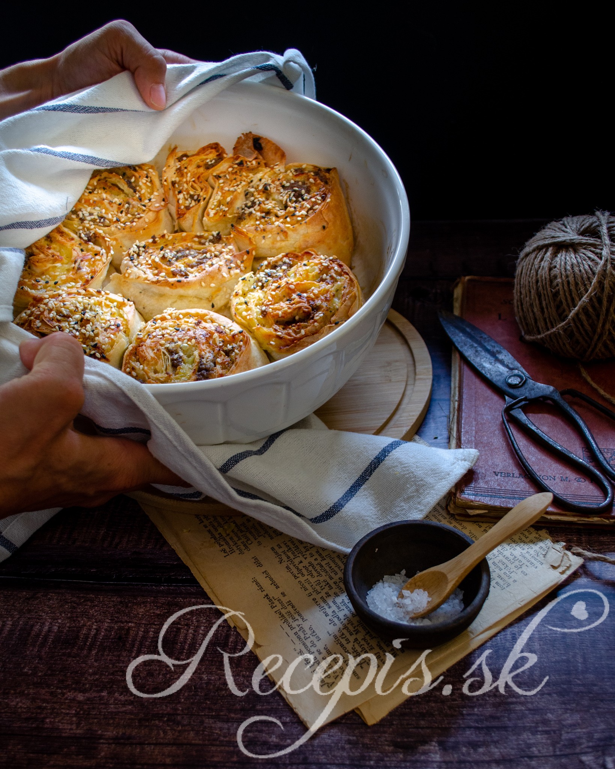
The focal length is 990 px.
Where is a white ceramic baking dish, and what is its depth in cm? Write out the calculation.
Position in the image: (372, 264)
Endpoints: (267, 434), (323, 104)
Span in the image = sqrt((323 - 267)^2 + (434 - 104)^2) = 335 px
True span ≈ 20.8 cm
Depth = focal length * true span / span in the image = 990 * 20.8 / 335 = 61.5 cm
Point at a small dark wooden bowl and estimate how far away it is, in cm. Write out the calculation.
Position in the image: (413, 559)
Endpoints: (351, 551), (480, 606)
Span in the image = sqrt((480 - 351)^2 + (606 - 551)^2) = 140 px
True span ≈ 7.6 cm
Depth = focal length * true span / span in the image = 990 * 7.6 / 140 = 53.7 cm
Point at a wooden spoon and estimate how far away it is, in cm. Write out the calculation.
Position in the image: (474, 553)
Endpoints: (413, 614), (549, 493)
Span in the image = sqrt((549 - 413)^2 + (614 - 493)^2) = 182 px
True span ≈ 9.6 cm
Depth = focal length * true span / span in the image = 990 * 9.6 / 182 = 52.2 cm
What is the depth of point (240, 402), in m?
0.531
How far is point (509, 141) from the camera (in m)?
0.801
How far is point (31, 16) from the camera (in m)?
0.775
